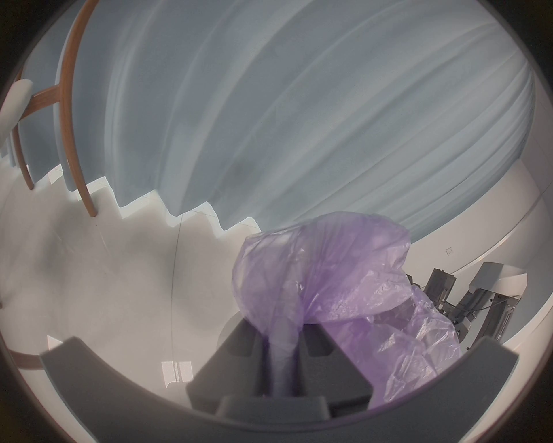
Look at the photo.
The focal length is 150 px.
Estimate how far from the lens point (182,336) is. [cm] 31.2 centimetres
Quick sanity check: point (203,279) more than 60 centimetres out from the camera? no
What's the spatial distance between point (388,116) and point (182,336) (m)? 0.845 metres
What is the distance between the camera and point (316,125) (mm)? 285 millimetres
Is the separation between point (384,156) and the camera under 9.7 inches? no
